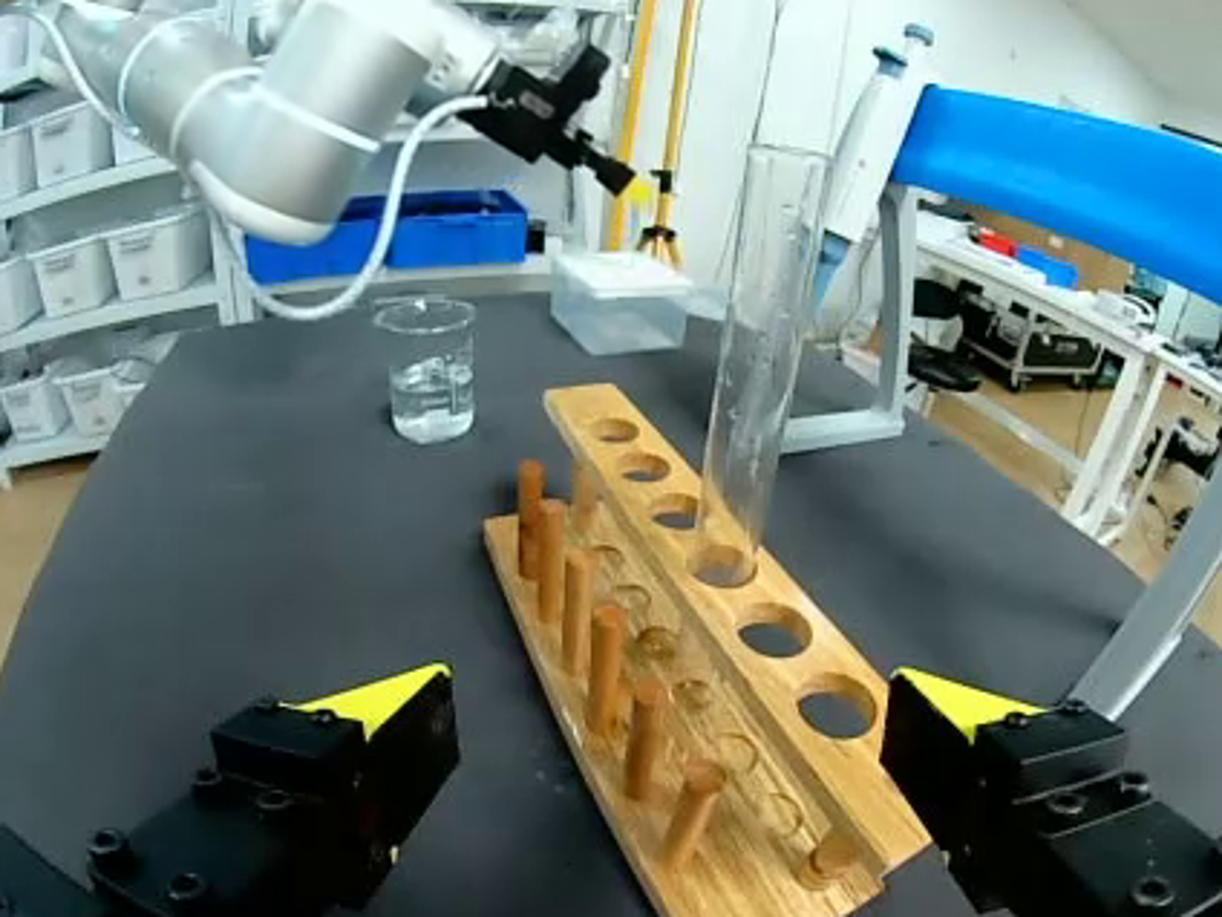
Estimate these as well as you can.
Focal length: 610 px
The real width of the test tube seen at (782, 194) is roughly 19 mm.
From where the picture was taken, the test tube seen at (782, 194) is about 132 mm away.
